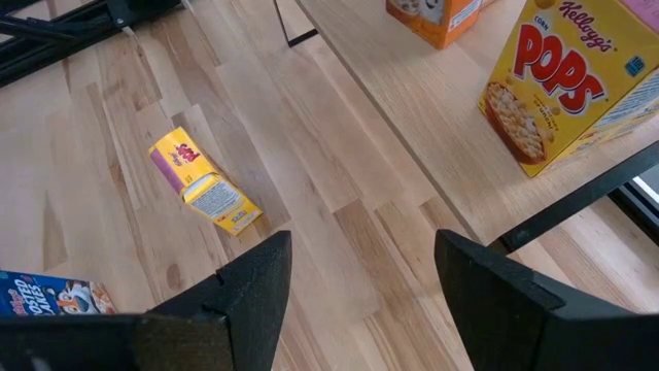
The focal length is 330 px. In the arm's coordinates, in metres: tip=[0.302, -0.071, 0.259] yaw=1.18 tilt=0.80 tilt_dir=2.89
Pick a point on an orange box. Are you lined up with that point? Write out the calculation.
Orange box: at (438, 19)
Spot straight below the gripper: (380, 309)
Gap right in the picture ≈ 0.060 m
Gap up in the picture ≈ 0.205 m
Picture right, in the arm's axes = (cos(yaw), sin(yaw)) = (cos(1.18), sin(1.18)) = (0.381, 0.925)
Picture up, in the arm's axes = (-sin(yaw), cos(yaw)) = (-0.925, 0.381)
Move = gap right × picture right + gap up × picture up = 0.060 × (0.381, 0.925) + 0.205 × (-0.925, 0.381) = (-0.167, 0.134) m
Target = tip + move = (0.302, -0.071) + (-0.167, 0.134) = (0.135, 0.063) m
Length of the move = √((-0.167)² + 0.134²) = 0.214 m
Lined up (within 0.02 m)? 0.214 ≥ 0.02, so no
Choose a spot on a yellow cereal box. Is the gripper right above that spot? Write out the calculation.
Yellow cereal box: at (207, 191)
Spot straight below the gripper: (380, 309)
Gap right in the picture ≈ -0.148 m
Gap up in the picture ≈ 0.092 m
Picture right, in the arm's axes = (cos(yaw), sin(yaw)) = (cos(1.18), sin(1.18)) = (0.381, 0.925)
Picture up, in the arm's axes = (-sin(yaw), cos(yaw)) = (-0.925, 0.381)
Move = gap right × picture right + gap up × picture up = -0.148 × (0.381, 0.925) + 0.092 × (-0.925, 0.381) = (-0.141, -0.102) m
Target = tip + move = (0.302, -0.071) + (-0.141, -0.102) = (0.161, -0.173) m
Length of the move = √((-0.141)² + (-0.102)²) = 0.174 m
Lined up (within 0.02 m)? 0.174 ≥ 0.02, so no
